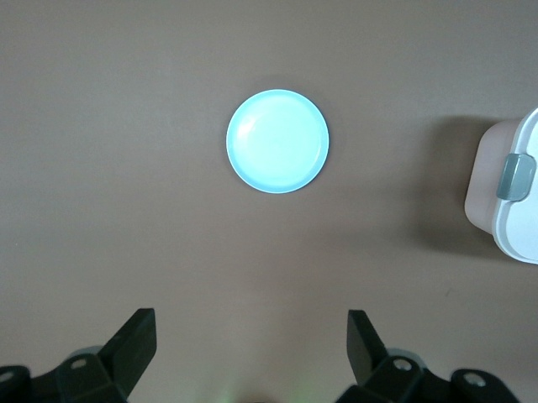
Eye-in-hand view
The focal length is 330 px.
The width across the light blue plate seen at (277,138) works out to 18.3 centimetres.
